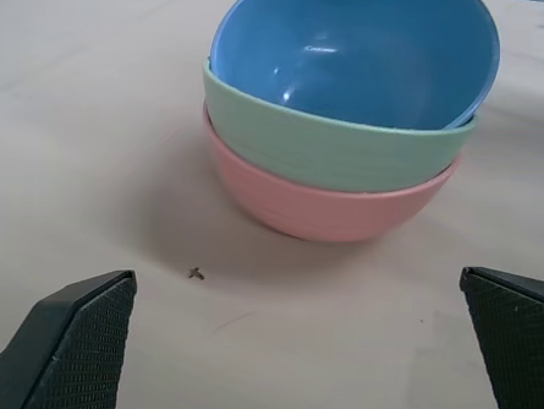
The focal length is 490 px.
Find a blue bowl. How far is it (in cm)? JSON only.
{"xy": [360, 39], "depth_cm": 27.3}
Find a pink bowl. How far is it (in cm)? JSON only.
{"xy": [317, 207], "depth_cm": 20.3}
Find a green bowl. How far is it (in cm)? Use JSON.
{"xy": [317, 143], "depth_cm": 18.3}
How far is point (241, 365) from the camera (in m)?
0.203
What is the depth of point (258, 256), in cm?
24.6
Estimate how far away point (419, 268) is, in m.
0.249
